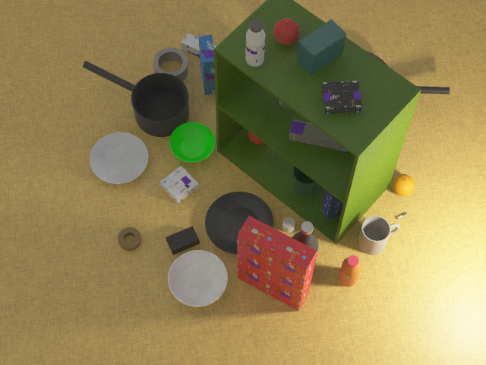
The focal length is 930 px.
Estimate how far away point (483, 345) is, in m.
2.513
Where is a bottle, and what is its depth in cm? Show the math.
Position in the image: (349, 271)
Opposite edges: (341, 268), (358, 273)
Size in pixels = √((358 - 341)² + (273 - 268)²) = 18 px
True size ≈ 4.9 cm
Distance = focal length × true size / size in pixels = 930 × 4.9 / 18 = 253.2 cm
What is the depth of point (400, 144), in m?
2.476
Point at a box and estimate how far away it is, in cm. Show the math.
Position in the image: (341, 97)
Opposite edges: (322, 98), (360, 96)
Size in pixels = √((360 - 322)² + (98 - 96)²) = 38 px
True size ≈ 8.9 cm
Distance = focal length × true size / size in pixels = 930 × 8.9 / 38 = 217.8 cm
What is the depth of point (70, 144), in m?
2.780
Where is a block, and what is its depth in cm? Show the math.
Position in the image: (182, 240)
Opposite edges: (169, 246), (196, 234)
Size in pixels = √((196 - 169)² + (246 - 234)²) = 30 px
True size ≈ 8.1 cm
Distance = focal length × true size / size in pixels = 930 × 8.1 / 30 = 251.1 cm
